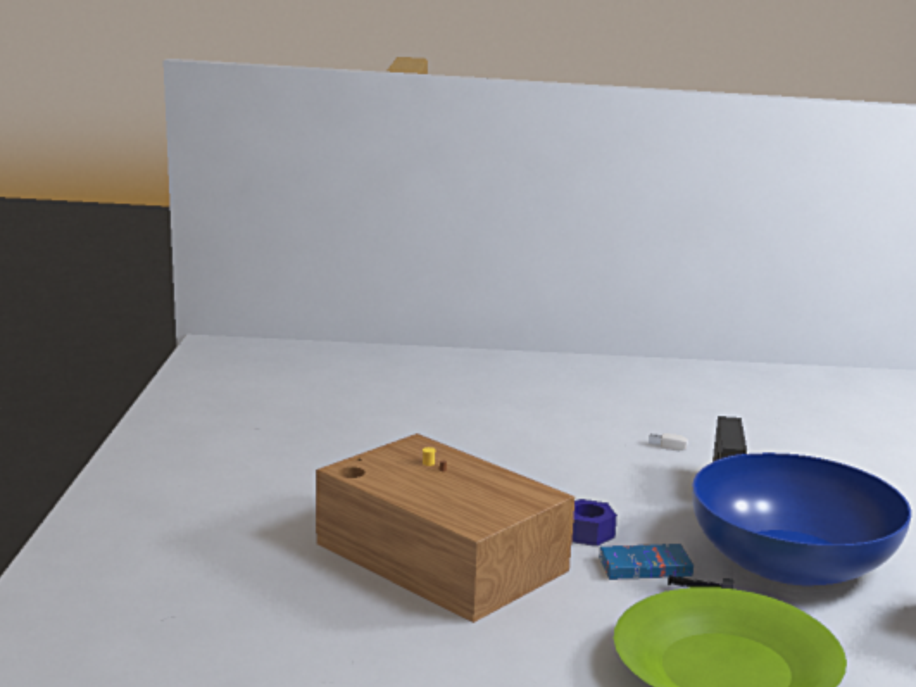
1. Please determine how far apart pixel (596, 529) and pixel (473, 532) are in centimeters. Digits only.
15
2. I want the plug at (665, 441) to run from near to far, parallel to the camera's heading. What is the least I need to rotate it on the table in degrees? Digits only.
73
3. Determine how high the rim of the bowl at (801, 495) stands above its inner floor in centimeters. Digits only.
5
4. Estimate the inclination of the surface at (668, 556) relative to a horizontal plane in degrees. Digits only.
1
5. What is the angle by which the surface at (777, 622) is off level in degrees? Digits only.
30
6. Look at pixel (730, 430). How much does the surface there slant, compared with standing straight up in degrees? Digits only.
89
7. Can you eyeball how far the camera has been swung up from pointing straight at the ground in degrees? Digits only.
72
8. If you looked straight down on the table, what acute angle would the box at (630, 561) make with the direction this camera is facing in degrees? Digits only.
82
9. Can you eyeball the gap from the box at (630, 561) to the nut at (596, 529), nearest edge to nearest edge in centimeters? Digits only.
2
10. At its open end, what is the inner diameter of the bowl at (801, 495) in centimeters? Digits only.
16
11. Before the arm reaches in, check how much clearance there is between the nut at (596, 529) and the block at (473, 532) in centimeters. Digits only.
4
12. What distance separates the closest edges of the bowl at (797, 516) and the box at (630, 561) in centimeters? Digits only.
2
